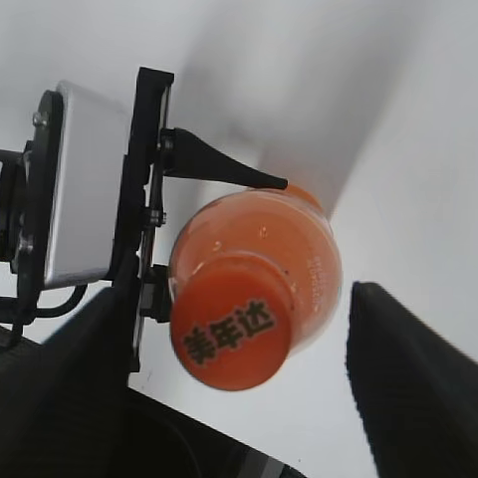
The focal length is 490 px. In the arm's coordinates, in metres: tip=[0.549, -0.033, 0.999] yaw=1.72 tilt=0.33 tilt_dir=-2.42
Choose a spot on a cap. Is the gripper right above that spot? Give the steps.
Cap: at (231, 335)
Spot straight below the gripper: (239, 323)
Error right in the image ≈ 0.000 m
Error up in the image ≈ 0.000 m
Image right, in the arm's axes = (cos(yaw), sin(yaw)) = (cos(1.72), sin(1.72)) = (-0.149, 0.989)
Image up, in the arm's axes = (-sin(yaw), cos(yaw)) = (-0.989, -0.149)
Move = error right · image right + error up · image up = 0.000 · (-0.149, 0.989) + 0.000 · (-0.989, -0.149) = (0.000, 0.000) m
Target = tip + move = (0.549, -0.033) + (0.000, 0.000) = (0.549, -0.033) m
Distance to move = √(0.000² + 0.000²) = 0.000 m
Lined up (within 0.02 m)? 0.000 < 0.02, so yes
